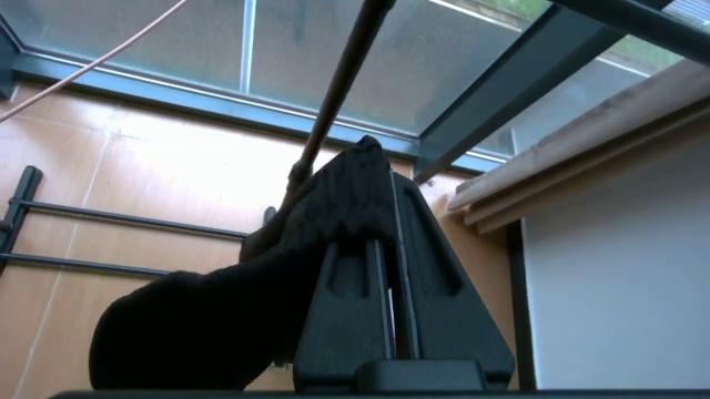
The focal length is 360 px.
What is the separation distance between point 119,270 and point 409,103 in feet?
3.684

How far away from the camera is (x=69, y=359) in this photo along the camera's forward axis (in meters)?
1.012

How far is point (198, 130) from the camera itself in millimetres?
1323

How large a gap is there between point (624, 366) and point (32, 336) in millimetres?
1711

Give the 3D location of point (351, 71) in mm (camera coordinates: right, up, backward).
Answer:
(-2, 123, -345)

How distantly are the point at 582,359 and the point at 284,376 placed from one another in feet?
3.224

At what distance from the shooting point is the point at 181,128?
4.284 ft

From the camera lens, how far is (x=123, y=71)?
1237 millimetres

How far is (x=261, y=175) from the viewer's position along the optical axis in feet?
4.406

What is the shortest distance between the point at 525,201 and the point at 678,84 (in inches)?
22.95

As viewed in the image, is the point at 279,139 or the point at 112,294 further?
the point at 279,139

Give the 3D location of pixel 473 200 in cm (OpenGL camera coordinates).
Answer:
(46.7, 0.0, -140.5)

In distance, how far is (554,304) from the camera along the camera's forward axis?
1.326 metres

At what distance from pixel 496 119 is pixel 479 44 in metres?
0.226

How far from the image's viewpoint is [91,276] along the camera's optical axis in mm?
1087

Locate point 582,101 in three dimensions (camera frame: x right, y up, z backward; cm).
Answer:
(77.0, 33.2, -120.0)

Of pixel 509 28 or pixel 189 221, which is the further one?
pixel 189 221

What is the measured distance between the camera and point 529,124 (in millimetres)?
1351

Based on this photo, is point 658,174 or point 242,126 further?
point 242,126

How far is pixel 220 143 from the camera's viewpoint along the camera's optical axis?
133.3 centimetres

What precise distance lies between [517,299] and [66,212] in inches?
65.29
